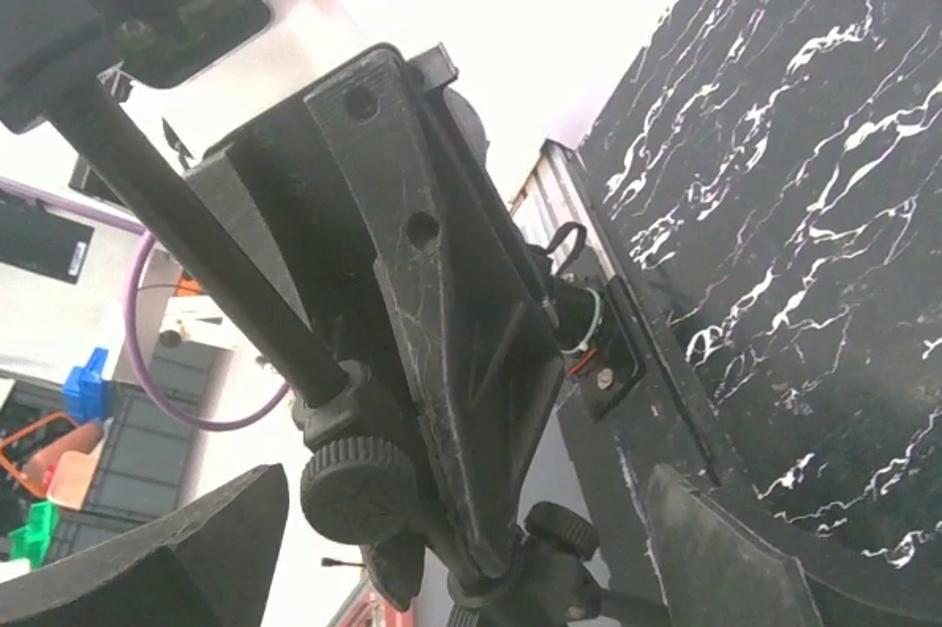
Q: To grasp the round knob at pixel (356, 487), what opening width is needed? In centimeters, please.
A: About 2.2 cm.
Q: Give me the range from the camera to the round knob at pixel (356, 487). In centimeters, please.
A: About 12.9 cm.
